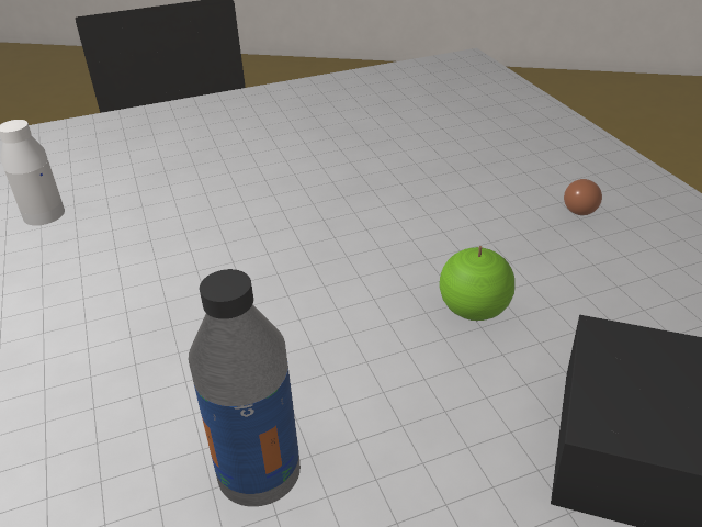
Please tell me the depth of the bottle at <30, 175> as seen from the camera. I need it in cm. Format: JSON
Answer: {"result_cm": 73.8}
Which is the more distant of the spot at <672, 371> and the ball at <582, 197>? Format: JSON
Answer: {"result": "ball at <582, 197>"}
The spot at <13, 357> or the spot at <415, 36>: which one is farther away from the camera? Format: JSON
Answer: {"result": "spot at <415, 36>"}
